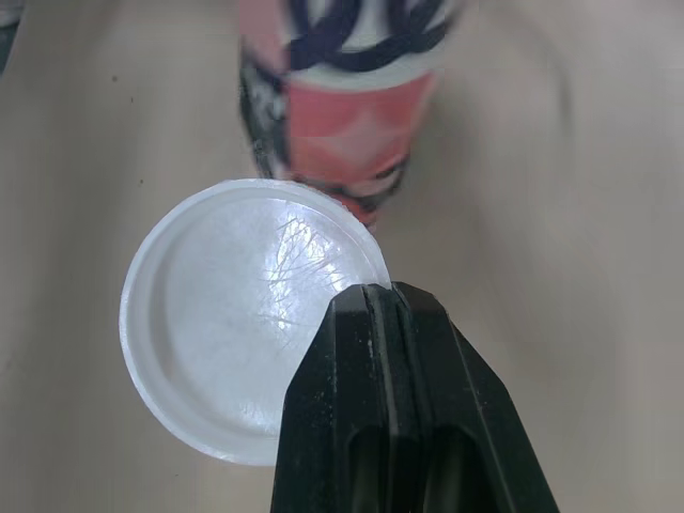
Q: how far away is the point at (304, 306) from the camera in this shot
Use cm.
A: 10.9
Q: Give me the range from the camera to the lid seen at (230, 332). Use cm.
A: 10.8
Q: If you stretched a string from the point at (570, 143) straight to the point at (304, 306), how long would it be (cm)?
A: 19.2
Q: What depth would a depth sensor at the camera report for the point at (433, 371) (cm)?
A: 6.3
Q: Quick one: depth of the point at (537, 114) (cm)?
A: 22.9
